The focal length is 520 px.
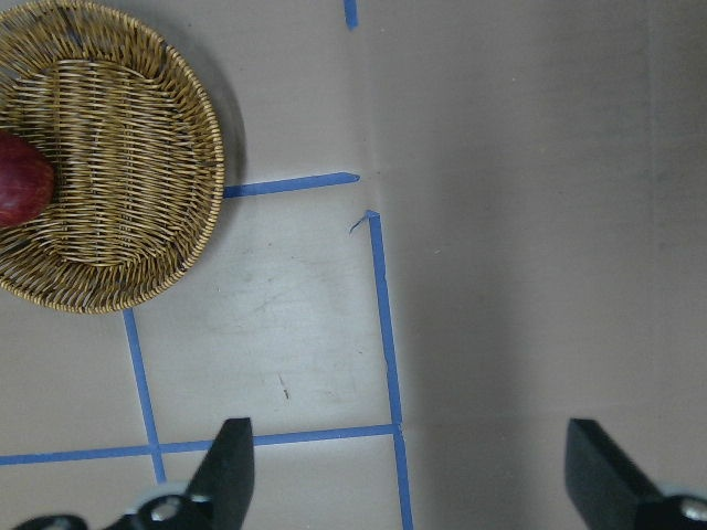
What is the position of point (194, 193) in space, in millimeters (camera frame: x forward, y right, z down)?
(437, -143, -61)

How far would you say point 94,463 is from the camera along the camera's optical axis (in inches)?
19.78

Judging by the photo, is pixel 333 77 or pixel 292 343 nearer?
pixel 333 77

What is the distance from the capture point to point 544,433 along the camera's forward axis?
473mm

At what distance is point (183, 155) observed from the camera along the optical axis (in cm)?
43.5

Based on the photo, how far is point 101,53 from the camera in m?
0.420

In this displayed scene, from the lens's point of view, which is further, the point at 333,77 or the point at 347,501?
the point at 347,501

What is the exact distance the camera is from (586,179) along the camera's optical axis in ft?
1.412

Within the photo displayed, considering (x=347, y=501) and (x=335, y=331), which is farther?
(x=347, y=501)

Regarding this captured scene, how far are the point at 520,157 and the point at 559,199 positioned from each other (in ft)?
0.159

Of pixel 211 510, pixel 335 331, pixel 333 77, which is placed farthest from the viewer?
pixel 335 331

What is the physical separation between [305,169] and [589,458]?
0.358 meters

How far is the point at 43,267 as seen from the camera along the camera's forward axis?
45.0 cm

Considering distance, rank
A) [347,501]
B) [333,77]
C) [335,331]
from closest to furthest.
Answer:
[333,77] < [335,331] < [347,501]

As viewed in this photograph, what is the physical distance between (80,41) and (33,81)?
0.055 m

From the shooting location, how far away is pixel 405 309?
0.458 metres

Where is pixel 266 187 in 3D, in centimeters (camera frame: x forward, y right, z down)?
(44.5, -8.3, -6.7)

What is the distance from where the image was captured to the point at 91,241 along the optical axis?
453 mm

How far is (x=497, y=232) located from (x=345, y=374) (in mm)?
186

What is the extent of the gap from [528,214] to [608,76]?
126 mm

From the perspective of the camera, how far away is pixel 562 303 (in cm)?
45.0

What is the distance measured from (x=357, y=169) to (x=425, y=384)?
0.664ft

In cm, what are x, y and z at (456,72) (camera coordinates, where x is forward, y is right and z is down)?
(42.0, 7.6, -15.7)
